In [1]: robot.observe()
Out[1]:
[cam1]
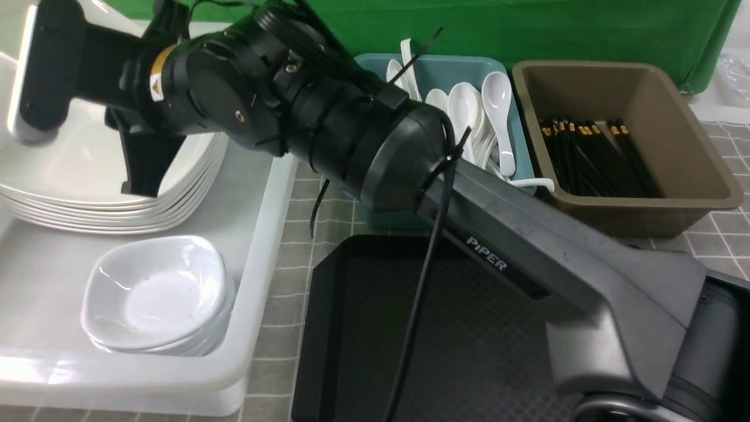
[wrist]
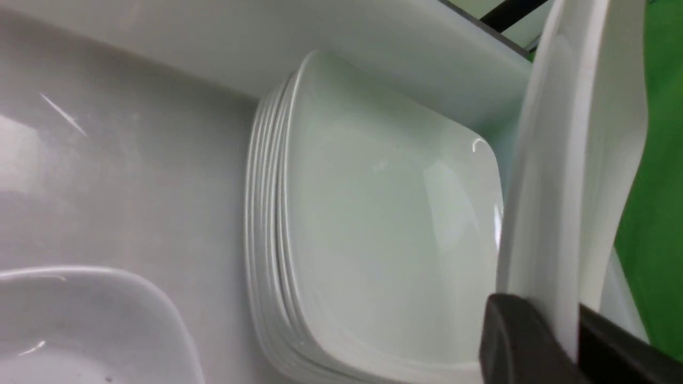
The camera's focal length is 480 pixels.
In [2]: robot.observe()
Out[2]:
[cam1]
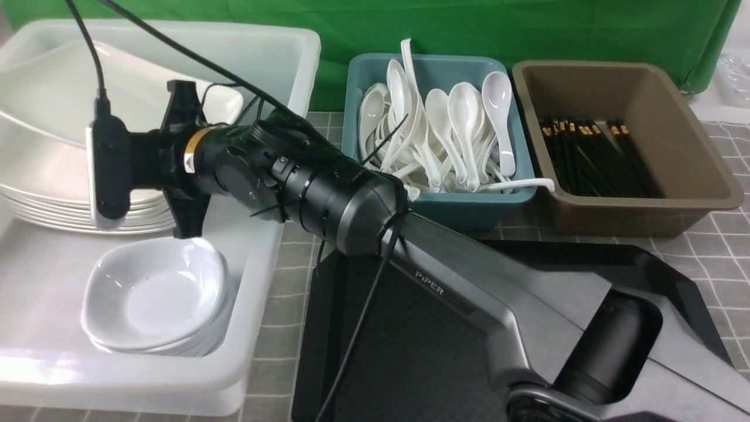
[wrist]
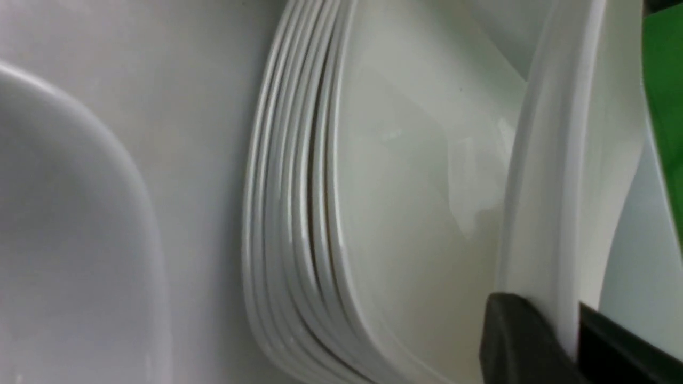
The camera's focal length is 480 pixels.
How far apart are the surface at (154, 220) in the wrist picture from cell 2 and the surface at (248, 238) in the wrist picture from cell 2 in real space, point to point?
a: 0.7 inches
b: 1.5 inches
b
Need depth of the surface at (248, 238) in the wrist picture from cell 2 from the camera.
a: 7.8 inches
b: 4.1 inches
a
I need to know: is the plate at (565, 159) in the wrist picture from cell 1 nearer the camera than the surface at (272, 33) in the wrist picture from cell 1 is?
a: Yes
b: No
a
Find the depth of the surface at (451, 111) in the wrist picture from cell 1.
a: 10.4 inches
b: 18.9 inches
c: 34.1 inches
b
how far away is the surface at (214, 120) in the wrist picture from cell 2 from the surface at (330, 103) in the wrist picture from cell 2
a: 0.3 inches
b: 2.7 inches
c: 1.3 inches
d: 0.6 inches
b
